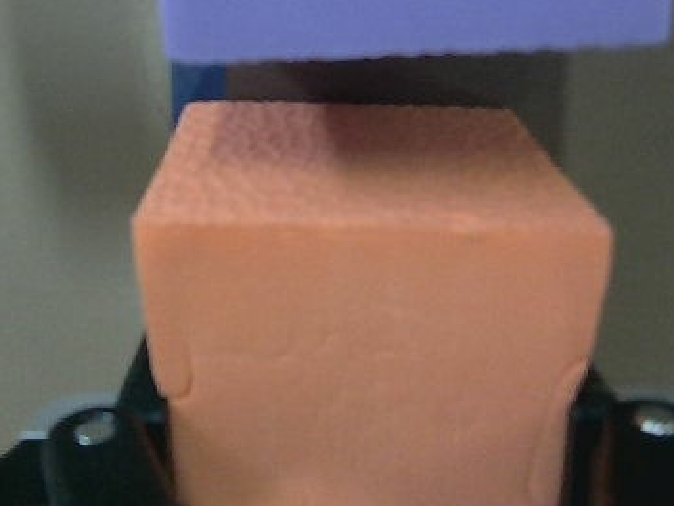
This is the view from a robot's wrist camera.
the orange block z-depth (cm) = 11.0
